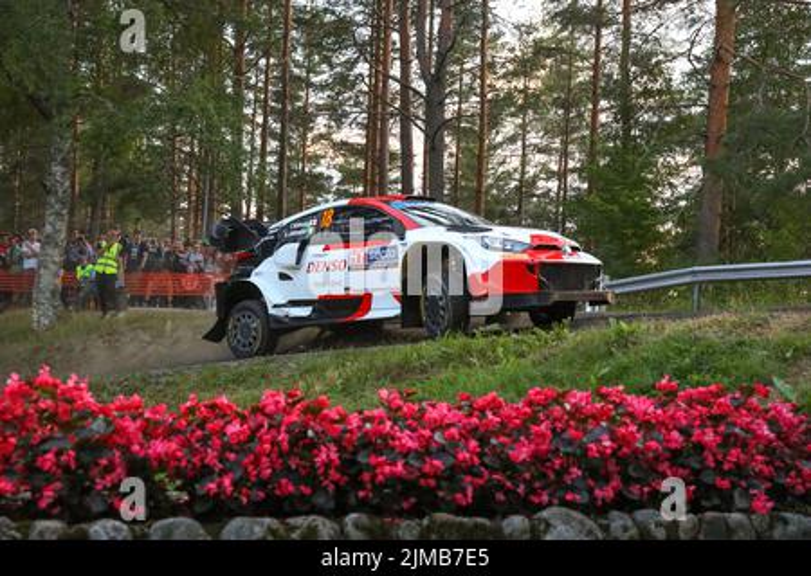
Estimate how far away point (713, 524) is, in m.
3.689
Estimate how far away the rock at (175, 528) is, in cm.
331.6
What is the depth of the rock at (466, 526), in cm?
343.6
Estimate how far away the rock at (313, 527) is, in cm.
338.5
